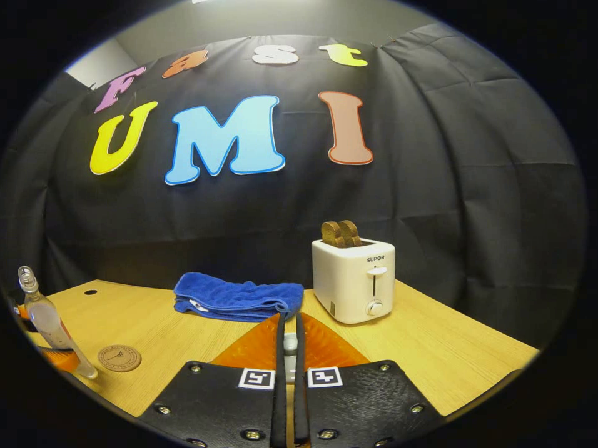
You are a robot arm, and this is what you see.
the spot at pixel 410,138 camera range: 21.7 in
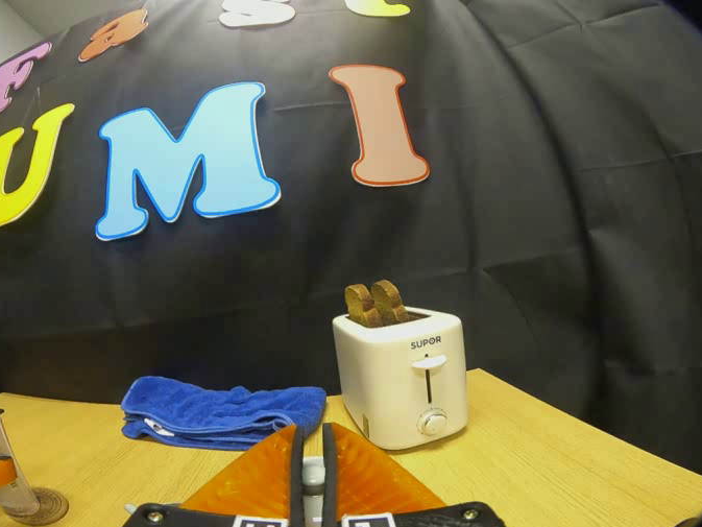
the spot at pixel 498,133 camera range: 23.4 in
